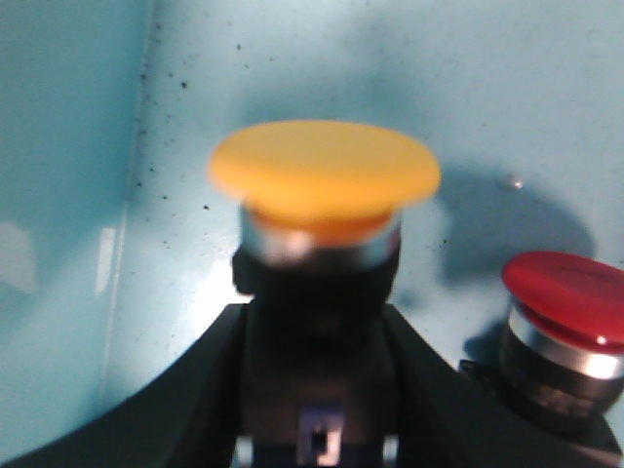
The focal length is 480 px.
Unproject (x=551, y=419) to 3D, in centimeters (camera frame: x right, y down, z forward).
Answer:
(6.1, 4.9, 12.1)

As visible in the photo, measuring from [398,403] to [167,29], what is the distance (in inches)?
4.80

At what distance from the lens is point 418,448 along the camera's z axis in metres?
0.070

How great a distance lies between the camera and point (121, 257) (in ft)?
0.532

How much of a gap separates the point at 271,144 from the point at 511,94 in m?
0.069

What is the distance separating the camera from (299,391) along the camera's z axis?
0.084m

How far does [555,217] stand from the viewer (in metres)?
0.141

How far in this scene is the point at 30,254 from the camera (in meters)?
0.123

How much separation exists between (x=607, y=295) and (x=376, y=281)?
0.056 meters

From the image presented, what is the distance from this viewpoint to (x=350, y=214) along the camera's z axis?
9.5cm

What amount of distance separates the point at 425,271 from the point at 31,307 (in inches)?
4.41

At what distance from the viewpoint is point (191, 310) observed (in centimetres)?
16.4

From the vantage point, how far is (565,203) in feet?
0.457

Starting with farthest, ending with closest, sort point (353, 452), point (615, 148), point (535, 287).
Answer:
1. point (615, 148)
2. point (535, 287)
3. point (353, 452)

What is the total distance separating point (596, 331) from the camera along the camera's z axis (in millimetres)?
108

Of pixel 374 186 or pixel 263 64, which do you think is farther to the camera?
pixel 263 64

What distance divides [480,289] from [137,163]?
0.114m

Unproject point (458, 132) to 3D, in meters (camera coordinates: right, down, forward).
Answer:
(0.043, -0.026, 0.140)

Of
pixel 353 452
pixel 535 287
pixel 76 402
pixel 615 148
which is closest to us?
pixel 353 452

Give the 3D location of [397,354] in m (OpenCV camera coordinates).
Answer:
(0.017, 0.025, 0.091)

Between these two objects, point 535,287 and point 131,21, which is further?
point 131,21

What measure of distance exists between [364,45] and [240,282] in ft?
0.256

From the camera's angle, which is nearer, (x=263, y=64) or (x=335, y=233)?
(x=335, y=233)
